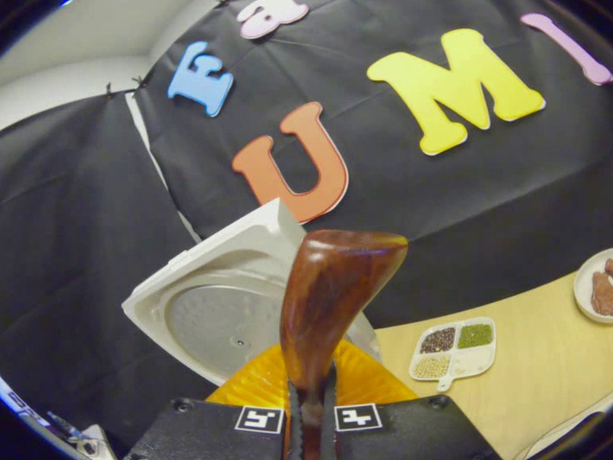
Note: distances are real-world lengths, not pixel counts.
The point at (307, 213) lies at a distance from the point at (210, 403) of about 565 millimeters.
The point at (135, 86) lies at a distance from the point at (150, 179) of about 632 millimeters.
The point at (478, 218) lies at a distance from the point at (366, 224) of about 265 millimeters.
Measured from the camera, the point at (210, 403) is 65 millimeters away.
The point at (478, 218) lies at roughly 460 millimeters from the camera.
Looking through the camera, the point at (307, 213) is about 617 millimeters away.
